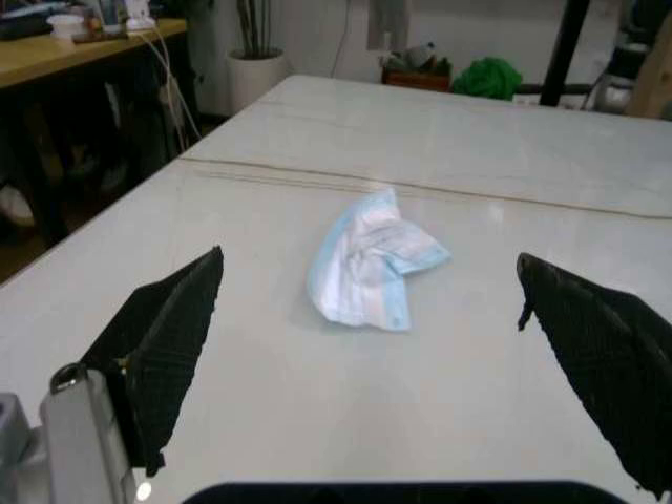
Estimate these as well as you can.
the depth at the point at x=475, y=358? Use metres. It's about 0.246 metres away.
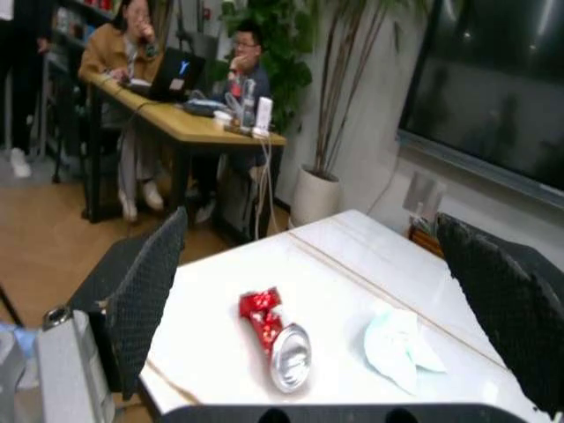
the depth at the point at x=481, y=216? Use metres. It's about 2.028 metres away.
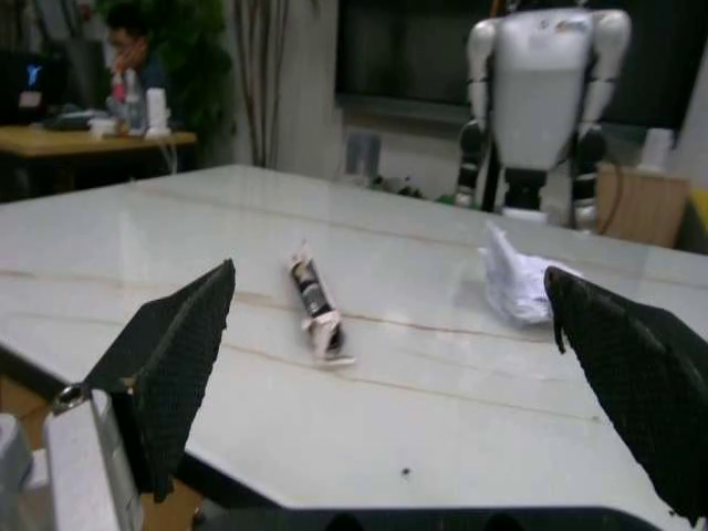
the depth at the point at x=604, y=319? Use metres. It's about 0.092 metres away.
